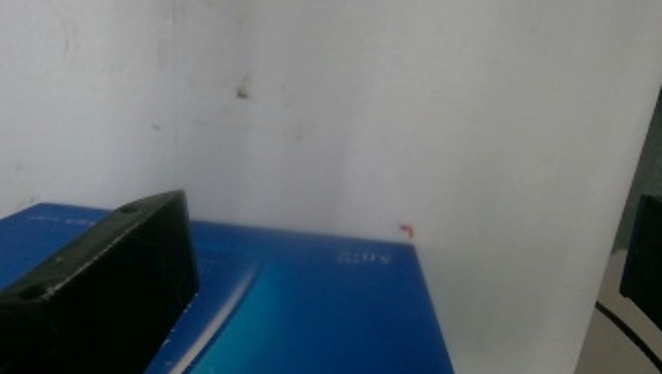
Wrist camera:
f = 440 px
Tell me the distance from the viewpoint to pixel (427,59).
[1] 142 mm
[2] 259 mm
2
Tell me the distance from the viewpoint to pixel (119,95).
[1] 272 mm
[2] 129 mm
1
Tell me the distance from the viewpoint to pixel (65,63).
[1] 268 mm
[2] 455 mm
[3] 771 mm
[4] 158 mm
1
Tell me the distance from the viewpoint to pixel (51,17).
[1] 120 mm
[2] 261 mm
2
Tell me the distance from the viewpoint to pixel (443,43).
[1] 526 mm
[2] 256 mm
2
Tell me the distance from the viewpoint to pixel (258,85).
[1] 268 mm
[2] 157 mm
1
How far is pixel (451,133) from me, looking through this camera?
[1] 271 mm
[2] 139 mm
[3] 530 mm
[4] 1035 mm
1
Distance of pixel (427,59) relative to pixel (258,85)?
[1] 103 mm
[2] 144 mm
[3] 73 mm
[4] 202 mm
1
